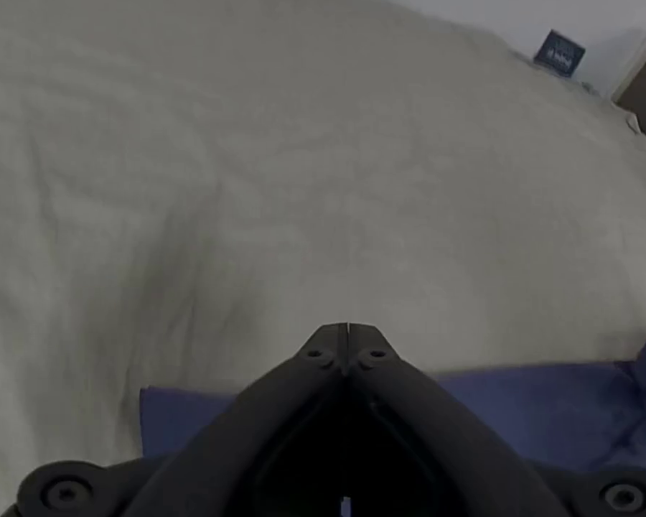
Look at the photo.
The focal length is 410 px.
the spot at pixel [44, 253] depth (from camera) ... 0.204 m
the spot at pixel [83, 62] distance from lens ... 0.262 m
the spot at pixel [153, 132] depth value ... 0.268 m
the spot at pixel [101, 82] z distance from camera ... 0.264 m
the spot at pixel [204, 77] camera depth ... 0.307 m
